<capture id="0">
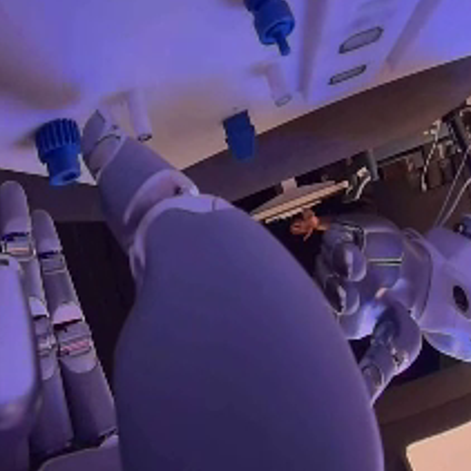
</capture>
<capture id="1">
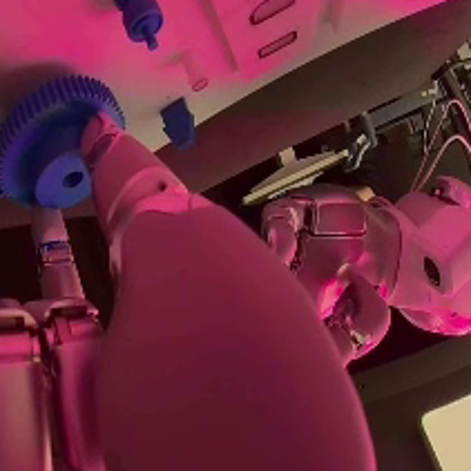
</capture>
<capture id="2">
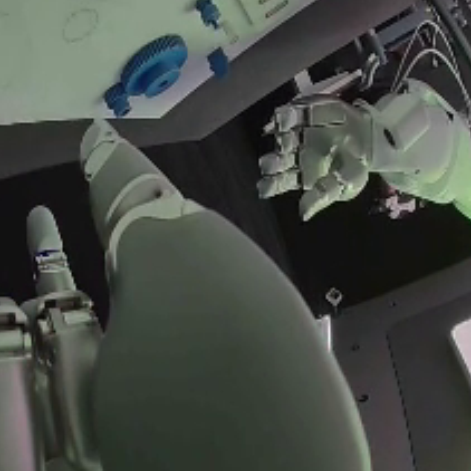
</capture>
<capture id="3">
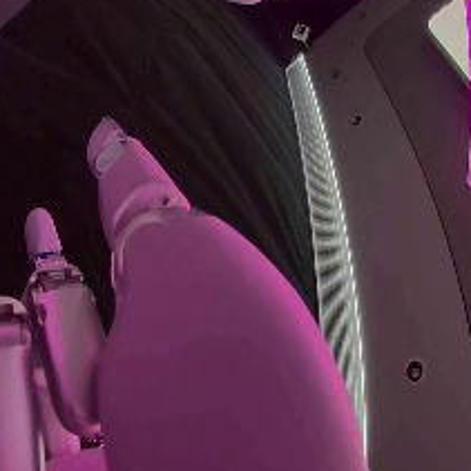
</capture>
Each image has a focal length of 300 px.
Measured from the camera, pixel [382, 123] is 201.3 cm away.
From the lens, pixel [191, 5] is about 177.3 cm away.
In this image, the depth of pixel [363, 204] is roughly 184.2 cm.
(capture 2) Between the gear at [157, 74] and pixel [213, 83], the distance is 21.5 cm.
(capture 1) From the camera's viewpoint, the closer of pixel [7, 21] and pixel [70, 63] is pixel [7, 21].
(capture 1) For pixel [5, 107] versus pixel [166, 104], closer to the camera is pixel [5, 107].
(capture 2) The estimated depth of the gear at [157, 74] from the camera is 22.7 cm.
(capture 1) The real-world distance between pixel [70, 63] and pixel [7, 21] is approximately 3.7 cm.
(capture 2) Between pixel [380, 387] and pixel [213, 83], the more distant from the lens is pixel [380, 387].
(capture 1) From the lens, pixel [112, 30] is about 10.3 cm away.
